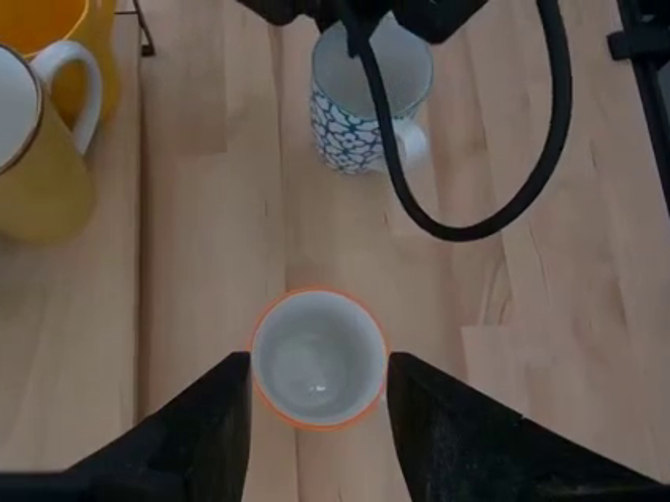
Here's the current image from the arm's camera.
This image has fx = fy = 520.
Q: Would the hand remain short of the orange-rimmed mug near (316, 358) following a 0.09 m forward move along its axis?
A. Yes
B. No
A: A
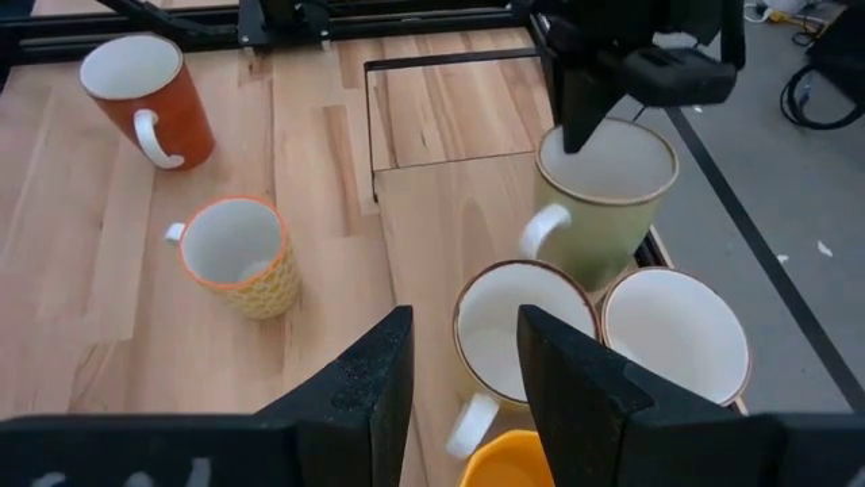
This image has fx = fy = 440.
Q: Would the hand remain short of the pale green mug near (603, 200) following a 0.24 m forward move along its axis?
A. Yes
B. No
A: B
